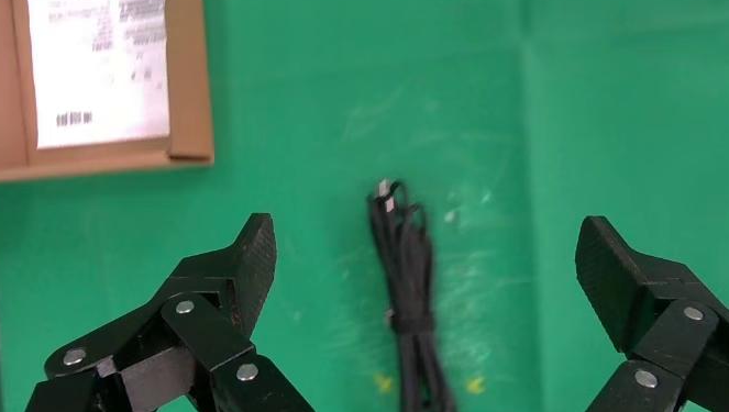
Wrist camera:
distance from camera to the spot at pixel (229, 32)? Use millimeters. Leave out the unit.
352
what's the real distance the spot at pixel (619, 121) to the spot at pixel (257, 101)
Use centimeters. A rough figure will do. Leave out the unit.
25
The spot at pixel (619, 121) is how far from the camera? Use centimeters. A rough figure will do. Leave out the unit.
29
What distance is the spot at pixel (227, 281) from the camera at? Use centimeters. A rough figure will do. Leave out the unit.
12
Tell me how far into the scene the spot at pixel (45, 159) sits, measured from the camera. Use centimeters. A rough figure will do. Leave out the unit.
40
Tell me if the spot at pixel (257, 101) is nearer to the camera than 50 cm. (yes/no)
Yes
